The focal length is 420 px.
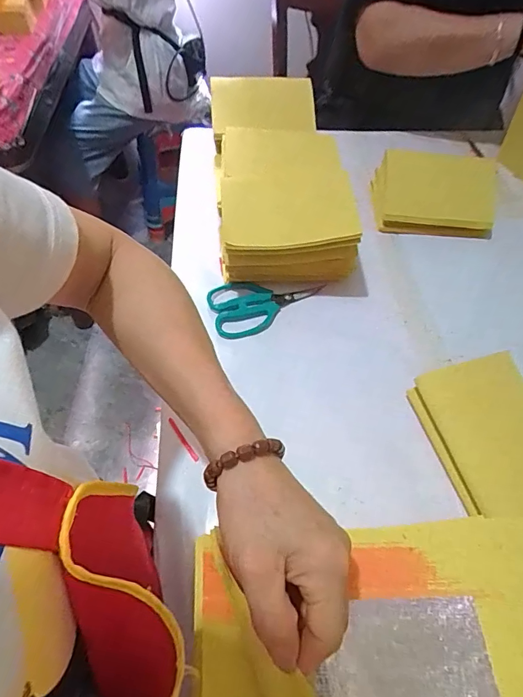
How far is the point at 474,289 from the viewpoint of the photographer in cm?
64.8

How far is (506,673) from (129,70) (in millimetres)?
1606

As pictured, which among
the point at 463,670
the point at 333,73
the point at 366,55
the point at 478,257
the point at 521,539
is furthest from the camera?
the point at 333,73

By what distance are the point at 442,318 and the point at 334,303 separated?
220 mm

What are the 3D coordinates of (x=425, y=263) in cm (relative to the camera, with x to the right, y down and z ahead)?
(25.5, -13.3, 65.2)

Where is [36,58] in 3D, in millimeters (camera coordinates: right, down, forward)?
(-623, -805, 1161)

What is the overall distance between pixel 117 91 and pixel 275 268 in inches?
48.11

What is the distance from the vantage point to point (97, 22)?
4.992ft

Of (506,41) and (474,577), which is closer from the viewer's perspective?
(474,577)

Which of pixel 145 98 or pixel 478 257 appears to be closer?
pixel 478 257

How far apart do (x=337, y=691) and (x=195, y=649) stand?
84 mm

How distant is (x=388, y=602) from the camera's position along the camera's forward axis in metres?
0.264

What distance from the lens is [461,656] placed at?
0.248m

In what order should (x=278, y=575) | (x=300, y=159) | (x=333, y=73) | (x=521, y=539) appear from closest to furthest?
(x=278, y=575), (x=521, y=539), (x=300, y=159), (x=333, y=73)

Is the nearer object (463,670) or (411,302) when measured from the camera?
(463,670)

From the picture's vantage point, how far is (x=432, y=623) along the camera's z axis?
25.7 centimetres

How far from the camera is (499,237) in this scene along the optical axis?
63.4 centimetres

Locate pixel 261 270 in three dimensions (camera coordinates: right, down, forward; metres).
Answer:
(0.000, -0.098, 0.523)

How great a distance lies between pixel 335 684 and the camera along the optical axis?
0.238 meters

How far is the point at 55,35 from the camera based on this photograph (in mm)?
1310

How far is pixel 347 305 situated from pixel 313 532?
0.384 m

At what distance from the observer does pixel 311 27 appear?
1.207m

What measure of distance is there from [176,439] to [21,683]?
30.2 cm
